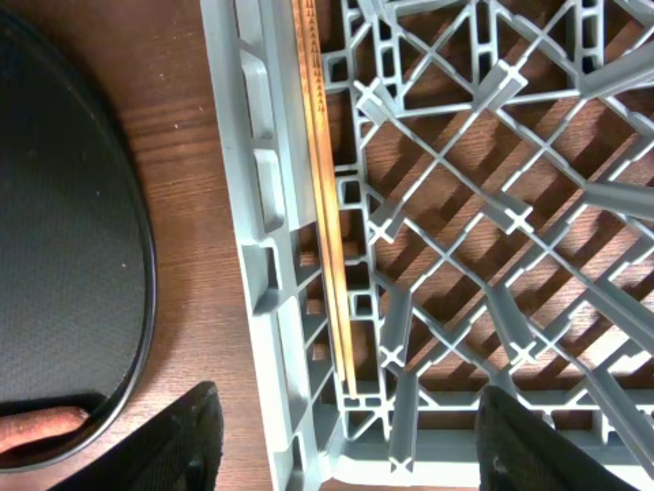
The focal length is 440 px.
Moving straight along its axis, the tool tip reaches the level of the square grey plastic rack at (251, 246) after 9.8 centimeters.
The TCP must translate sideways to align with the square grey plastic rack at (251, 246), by 3.9 centimeters left.
